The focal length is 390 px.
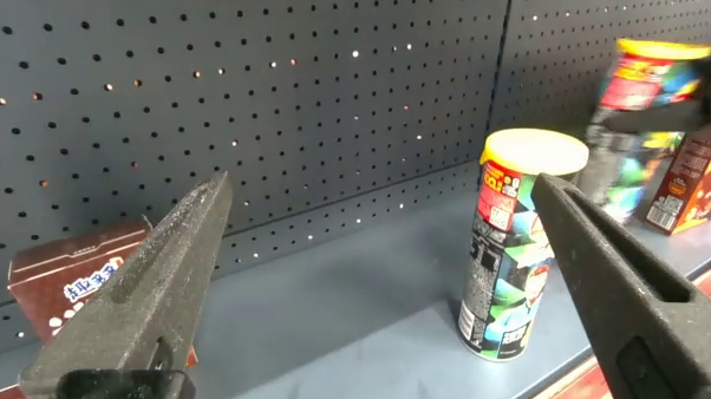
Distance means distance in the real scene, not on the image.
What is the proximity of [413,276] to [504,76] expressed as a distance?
1.102ft

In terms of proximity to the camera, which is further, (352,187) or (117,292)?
(352,187)

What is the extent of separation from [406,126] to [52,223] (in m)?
0.423

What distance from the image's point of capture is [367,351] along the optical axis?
15.07 inches

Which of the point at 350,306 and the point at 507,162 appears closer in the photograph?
the point at 507,162

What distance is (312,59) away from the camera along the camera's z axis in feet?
1.386

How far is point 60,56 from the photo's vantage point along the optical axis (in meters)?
0.313

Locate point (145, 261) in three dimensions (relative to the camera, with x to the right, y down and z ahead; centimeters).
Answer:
(-4.7, 1.4, 8.4)

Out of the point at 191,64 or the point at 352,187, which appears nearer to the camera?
the point at 191,64

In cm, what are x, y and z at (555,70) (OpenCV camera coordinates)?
(32.9, -21.2, 63.3)

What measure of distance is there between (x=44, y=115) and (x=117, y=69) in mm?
73

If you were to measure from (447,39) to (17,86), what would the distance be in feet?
1.484

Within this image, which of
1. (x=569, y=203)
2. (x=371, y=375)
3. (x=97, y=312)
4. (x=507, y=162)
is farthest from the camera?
(x=371, y=375)

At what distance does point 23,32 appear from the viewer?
0.969 ft

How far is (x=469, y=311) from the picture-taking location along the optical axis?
36.3cm

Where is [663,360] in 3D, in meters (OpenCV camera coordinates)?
(0.058, 0.031, 0.072)

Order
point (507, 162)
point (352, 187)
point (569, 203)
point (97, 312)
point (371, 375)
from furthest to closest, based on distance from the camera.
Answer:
point (352, 187), point (371, 375), point (507, 162), point (569, 203), point (97, 312)

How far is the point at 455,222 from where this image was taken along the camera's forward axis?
22.68 inches

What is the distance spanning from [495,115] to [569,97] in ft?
0.599

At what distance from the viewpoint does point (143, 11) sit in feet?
1.065

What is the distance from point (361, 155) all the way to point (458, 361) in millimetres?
279

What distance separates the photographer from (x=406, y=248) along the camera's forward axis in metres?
0.527

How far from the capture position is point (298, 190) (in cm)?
49.6
